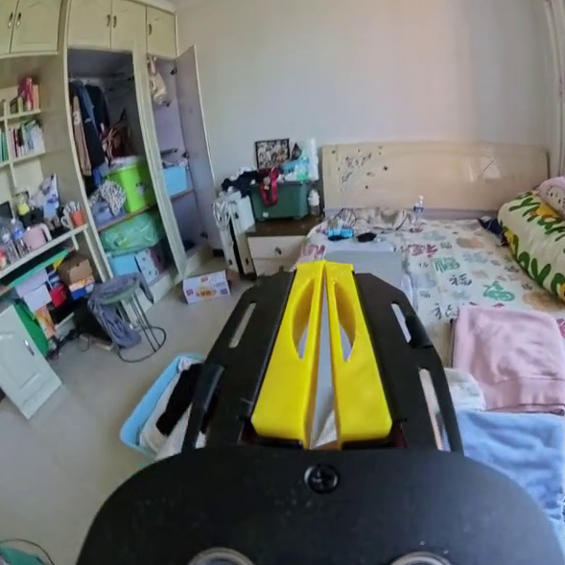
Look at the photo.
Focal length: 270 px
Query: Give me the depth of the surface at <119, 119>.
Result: Somewhere near 2.65 m.
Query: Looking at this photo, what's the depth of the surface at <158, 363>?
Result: About 2.15 m.
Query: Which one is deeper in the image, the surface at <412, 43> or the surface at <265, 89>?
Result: The surface at <265, 89> is farther.
